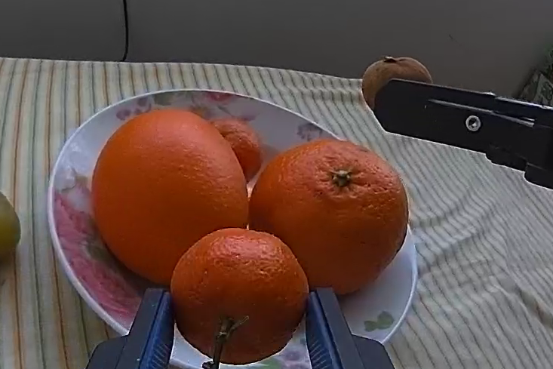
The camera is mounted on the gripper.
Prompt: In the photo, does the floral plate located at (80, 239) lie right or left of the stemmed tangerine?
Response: left

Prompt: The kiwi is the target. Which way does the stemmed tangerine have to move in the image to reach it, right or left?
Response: right

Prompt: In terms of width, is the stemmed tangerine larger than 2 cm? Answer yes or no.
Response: yes

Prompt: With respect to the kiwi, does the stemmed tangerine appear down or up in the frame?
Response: down

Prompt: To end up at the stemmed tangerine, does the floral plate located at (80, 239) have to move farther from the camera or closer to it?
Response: closer

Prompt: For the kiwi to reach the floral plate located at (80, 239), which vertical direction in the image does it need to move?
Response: down

